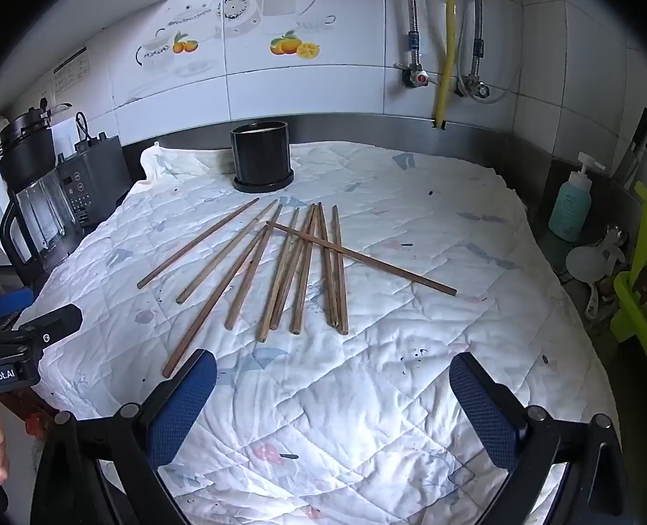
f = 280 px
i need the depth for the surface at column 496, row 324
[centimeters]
Maybe 22 centimeters.

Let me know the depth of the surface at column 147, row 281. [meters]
Its depth is about 0.29 meters.

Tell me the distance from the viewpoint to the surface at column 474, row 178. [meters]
It's about 0.48 meters away.

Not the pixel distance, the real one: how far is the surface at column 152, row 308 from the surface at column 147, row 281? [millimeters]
Looks like 53 millimeters.

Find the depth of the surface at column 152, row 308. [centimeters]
It's about 26 centimeters away.

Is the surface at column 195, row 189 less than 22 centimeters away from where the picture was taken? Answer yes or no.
No

